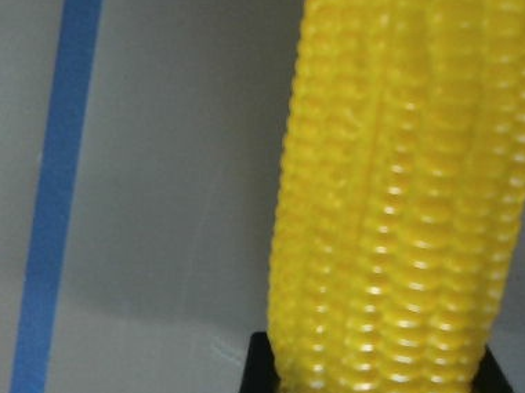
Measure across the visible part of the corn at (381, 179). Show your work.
True span ~ 4.6 cm
Edge pixels: (282, 165), (524, 200)
Apparent span = sqrt((524 - 282)**2 + (200 - 165)**2) = 245 px
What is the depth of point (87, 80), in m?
0.165
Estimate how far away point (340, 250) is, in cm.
11.8
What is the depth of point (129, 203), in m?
0.169
